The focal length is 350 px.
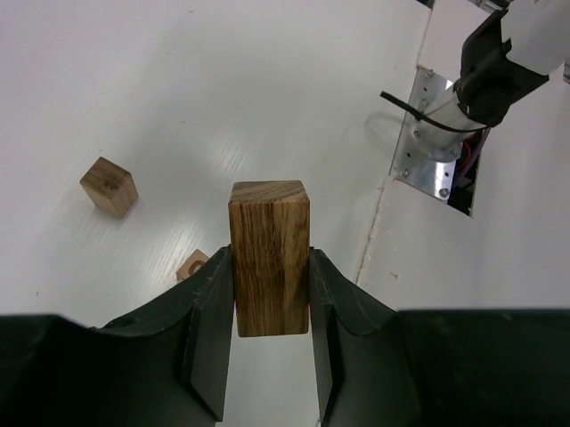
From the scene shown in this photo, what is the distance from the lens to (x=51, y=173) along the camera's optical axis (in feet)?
1.104

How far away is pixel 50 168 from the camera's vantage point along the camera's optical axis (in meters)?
0.338

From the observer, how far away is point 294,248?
0.135 meters

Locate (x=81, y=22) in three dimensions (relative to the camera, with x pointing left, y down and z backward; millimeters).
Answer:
(236, -218, -394)

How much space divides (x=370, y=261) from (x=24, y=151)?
0.374 m

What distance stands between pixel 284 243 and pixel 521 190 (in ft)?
1.651

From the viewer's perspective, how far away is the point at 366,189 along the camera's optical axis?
433 millimetres

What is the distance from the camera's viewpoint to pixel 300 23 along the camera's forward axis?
0.486m

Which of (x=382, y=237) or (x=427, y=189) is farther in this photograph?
(x=427, y=189)

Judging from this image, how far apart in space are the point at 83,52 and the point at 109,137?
10.9 centimetres

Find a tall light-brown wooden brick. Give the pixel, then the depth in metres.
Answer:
[269, 258], 0.136 metres

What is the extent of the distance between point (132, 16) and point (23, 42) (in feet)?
0.388

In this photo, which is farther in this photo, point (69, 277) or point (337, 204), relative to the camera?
point (337, 204)

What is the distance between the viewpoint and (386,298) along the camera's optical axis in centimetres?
39.1

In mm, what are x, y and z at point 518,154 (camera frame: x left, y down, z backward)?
(-349, -90, -524)

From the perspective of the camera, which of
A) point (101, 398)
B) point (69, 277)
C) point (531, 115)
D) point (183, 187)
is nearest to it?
point (101, 398)

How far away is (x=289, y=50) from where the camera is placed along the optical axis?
0.466m

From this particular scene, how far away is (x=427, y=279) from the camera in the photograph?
41.3 centimetres
